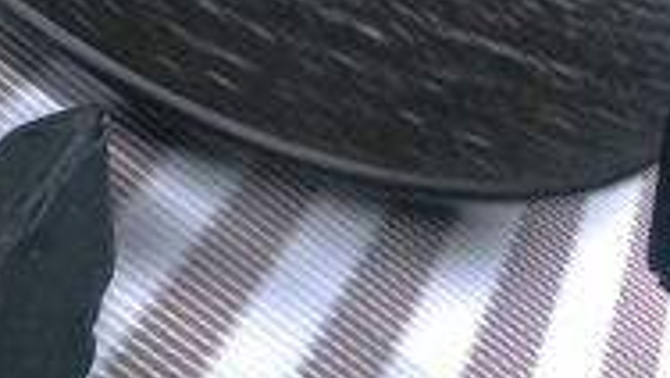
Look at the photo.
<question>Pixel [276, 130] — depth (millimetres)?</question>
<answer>107 millimetres</answer>
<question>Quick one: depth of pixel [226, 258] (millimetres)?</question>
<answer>120 millimetres</answer>
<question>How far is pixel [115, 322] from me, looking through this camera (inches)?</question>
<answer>4 inches</answer>
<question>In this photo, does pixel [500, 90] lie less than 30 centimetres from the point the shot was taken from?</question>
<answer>yes</answer>
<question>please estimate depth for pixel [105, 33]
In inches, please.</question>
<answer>4 inches</answer>
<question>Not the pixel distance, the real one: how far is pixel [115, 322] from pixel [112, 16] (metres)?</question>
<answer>0.04 metres</answer>
